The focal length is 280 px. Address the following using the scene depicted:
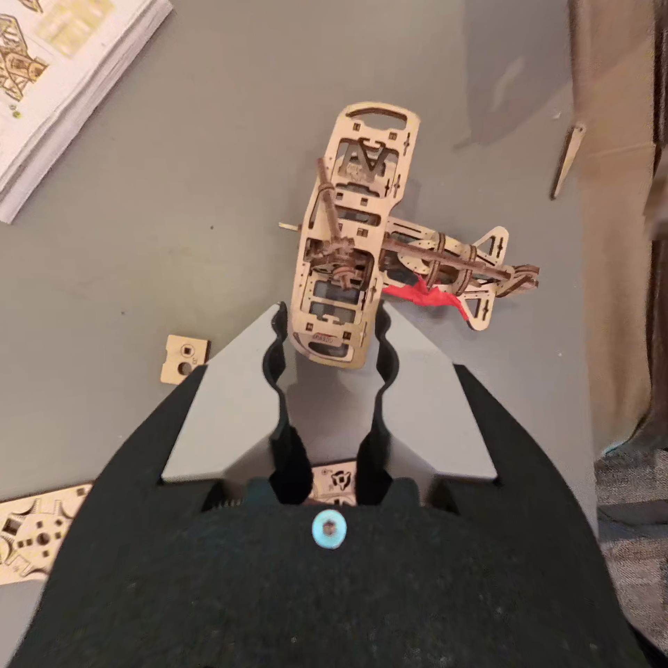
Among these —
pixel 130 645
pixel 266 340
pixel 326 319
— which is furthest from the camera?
pixel 326 319

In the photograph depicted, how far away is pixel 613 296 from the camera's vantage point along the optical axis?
0.20 metres

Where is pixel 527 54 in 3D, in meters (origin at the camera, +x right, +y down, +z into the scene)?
(0.129, -0.187, 0.188)

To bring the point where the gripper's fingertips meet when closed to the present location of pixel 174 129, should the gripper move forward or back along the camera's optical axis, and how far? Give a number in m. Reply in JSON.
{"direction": "forward", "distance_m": 0.021}

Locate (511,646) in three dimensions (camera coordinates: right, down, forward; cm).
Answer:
(2.4, 4.2, 3.8)

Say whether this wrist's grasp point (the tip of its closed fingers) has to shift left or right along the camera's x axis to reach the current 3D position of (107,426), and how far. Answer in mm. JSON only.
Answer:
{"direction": "left", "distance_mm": 138}

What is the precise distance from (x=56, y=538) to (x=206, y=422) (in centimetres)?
18.7

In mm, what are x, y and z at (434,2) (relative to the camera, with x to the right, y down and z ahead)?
(66, -217, 183)

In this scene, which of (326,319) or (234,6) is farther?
(234,6)

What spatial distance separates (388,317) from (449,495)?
7.3 centimetres

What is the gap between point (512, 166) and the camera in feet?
0.61

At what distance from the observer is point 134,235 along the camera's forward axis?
0.17 meters

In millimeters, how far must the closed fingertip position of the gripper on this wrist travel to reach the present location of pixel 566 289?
162

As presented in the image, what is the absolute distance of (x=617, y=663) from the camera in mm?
39

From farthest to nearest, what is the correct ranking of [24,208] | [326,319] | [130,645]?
[24,208], [326,319], [130,645]

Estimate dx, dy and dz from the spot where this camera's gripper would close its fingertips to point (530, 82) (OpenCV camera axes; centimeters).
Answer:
(13.1, -15.4, 3.5)

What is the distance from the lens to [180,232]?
0.571ft

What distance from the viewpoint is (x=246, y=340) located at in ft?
0.34

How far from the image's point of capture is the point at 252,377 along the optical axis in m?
0.09

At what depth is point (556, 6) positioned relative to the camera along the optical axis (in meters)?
0.19

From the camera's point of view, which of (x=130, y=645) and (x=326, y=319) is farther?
(x=326, y=319)

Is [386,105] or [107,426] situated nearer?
[386,105]

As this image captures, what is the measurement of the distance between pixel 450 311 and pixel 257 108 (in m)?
0.18

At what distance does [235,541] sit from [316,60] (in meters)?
0.25

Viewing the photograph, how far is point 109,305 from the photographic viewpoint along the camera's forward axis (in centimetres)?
17.1

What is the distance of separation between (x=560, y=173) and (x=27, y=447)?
37.7 centimetres

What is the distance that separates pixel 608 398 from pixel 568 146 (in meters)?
0.18
